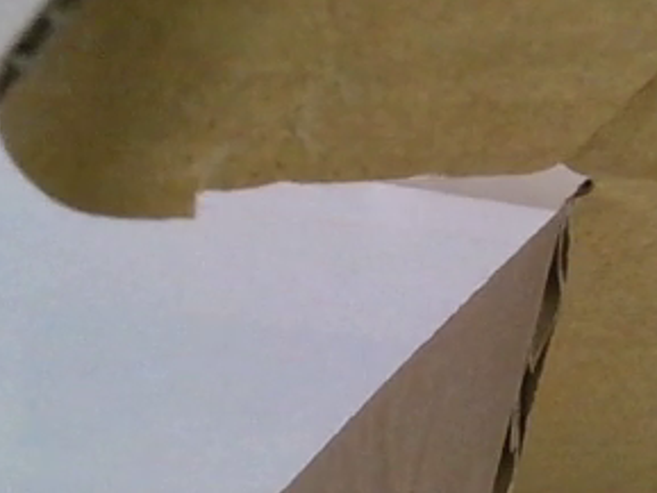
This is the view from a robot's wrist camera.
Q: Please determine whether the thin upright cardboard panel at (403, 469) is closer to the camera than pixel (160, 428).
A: yes
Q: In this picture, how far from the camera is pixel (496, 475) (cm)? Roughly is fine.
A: 8
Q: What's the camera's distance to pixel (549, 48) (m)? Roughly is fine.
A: 0.06
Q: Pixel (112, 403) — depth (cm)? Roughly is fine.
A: 33
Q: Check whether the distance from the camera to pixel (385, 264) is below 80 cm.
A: yes
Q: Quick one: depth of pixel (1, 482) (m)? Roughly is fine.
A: 0.28
